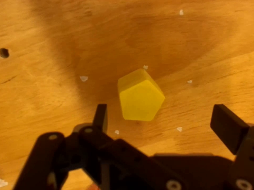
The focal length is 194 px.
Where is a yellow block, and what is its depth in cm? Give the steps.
Position in the image: (141, 101)
Opposite edges: (136, 69), (146, 121)
Size in the image = √((146 − 136)² + (121 − 69)²) = 53 px
Actual size ≈ 5.1 cm
Distance from the camera = focal length × actual size / size in the image = 194 × 5.1 / 53 = 18.7 cm
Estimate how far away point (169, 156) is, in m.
0.097
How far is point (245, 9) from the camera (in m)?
0.180
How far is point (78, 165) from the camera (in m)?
0.115
